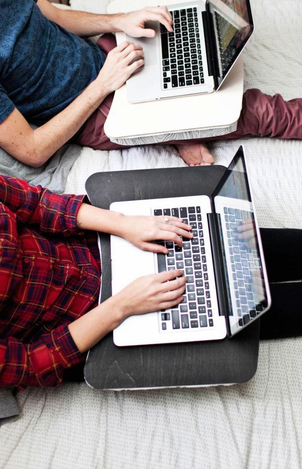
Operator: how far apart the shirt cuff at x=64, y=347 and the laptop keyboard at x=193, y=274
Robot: approximately 32.1 centimeters
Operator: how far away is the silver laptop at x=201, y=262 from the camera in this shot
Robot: approximately 107.1 centimeters
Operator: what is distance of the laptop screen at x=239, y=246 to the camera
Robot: approximately 99.2 centimeters
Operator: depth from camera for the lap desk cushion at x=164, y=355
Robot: approximately 102.8 centimeters
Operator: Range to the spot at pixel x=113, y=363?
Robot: approximately 103.2 centimeters
